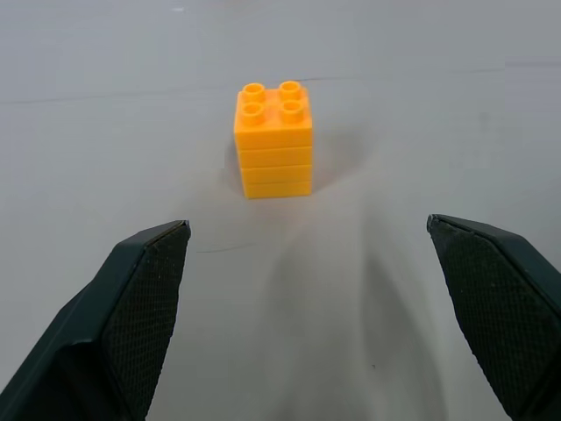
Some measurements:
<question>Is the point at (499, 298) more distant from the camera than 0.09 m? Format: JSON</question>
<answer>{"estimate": false}</answer>
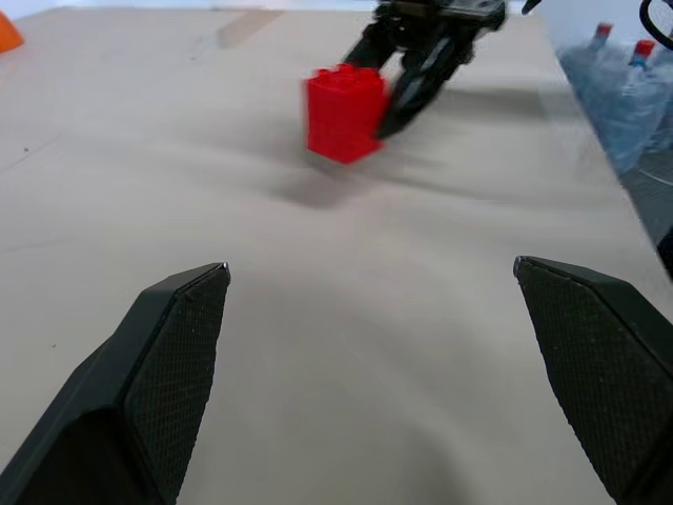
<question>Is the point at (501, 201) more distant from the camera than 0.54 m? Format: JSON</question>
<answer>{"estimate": false}</answer>
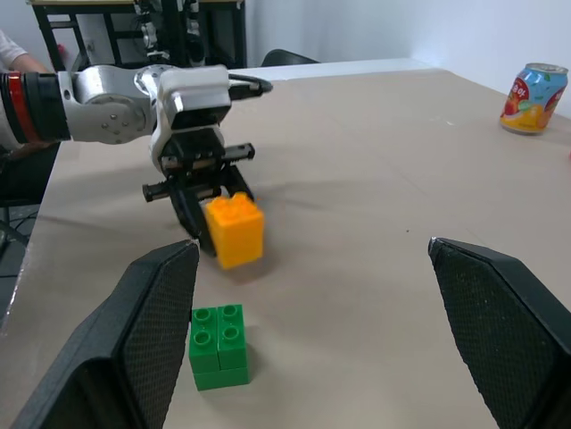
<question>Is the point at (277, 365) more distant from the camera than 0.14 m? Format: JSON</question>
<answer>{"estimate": true}</answer>
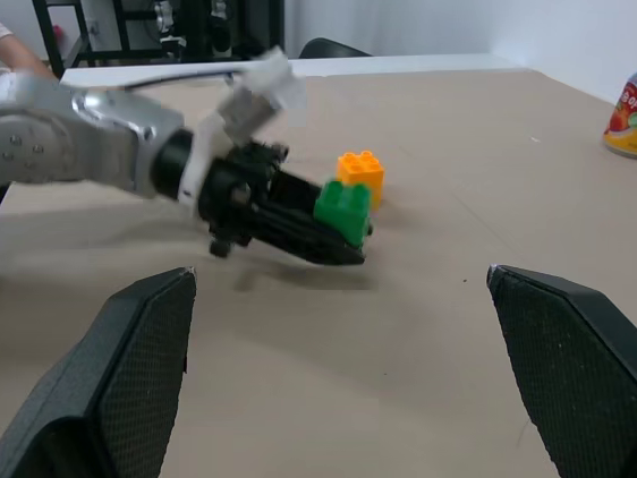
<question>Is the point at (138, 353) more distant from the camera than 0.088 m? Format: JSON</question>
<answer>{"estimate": false}</answer>
